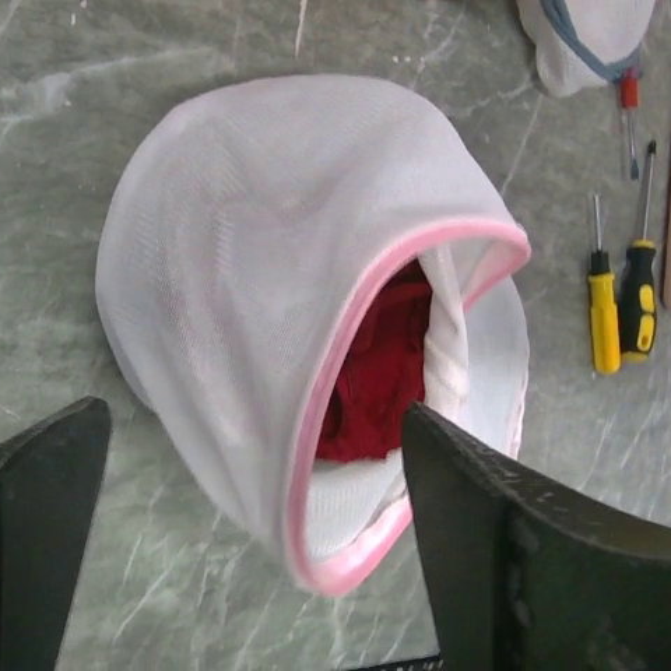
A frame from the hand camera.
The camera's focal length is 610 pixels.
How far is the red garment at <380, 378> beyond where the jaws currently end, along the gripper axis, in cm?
7.2 centimetres
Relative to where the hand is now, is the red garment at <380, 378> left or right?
right
